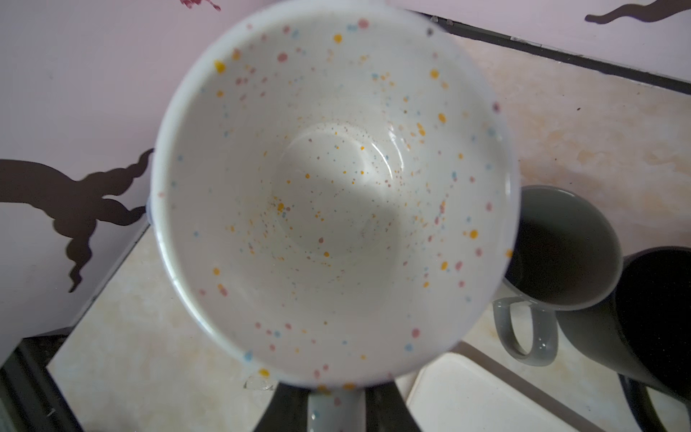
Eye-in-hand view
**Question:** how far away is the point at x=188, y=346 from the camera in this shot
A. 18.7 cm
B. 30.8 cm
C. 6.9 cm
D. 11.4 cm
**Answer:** B.

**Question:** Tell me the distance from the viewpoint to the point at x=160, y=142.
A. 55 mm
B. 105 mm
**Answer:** A.

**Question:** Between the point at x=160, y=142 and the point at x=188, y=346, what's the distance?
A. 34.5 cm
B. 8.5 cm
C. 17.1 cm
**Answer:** A.

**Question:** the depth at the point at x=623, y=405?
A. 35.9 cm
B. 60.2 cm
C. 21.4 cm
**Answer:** C.

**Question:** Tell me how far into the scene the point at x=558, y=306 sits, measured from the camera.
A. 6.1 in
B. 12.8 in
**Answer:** A.

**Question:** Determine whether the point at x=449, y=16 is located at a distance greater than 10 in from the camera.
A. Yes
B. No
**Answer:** A.

